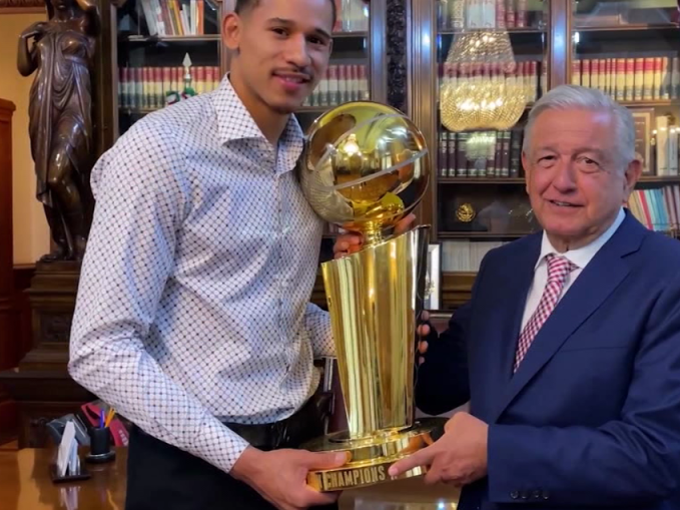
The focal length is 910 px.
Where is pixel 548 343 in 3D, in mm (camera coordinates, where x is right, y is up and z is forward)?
(292, -124, 1258)

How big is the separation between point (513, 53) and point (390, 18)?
0.57m

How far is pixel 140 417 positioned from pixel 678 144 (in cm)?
322

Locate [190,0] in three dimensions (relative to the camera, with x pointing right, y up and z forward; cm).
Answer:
(-67, 116, 430)

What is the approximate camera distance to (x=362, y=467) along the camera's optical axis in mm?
1217

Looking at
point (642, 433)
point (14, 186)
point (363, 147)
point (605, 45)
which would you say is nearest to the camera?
point (642, 433)

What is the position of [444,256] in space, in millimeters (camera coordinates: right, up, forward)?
(473, -4, 4122)

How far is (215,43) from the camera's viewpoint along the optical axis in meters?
4.36

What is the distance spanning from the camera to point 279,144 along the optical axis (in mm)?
1418

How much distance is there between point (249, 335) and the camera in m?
1.30

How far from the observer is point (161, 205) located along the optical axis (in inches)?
49.5

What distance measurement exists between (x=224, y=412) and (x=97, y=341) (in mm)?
196

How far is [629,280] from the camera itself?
1264mm

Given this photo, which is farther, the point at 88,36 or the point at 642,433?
the point at 88,36

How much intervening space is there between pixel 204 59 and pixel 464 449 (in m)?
3.50

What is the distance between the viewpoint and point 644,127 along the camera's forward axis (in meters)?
3.91

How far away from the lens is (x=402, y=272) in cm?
138

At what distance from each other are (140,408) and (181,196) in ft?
0.94

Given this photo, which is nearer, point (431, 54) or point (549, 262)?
point (549, 262)

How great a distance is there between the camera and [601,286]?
1265 mm

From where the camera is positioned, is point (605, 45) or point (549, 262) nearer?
point (549, 262)

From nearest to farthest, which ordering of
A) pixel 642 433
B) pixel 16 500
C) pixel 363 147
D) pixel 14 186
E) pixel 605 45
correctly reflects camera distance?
pixel 642 433 < pixel 363 147 < pixel 16 500 < pixel 605 45 < pixel 14 186

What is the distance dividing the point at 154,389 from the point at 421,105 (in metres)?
2.98
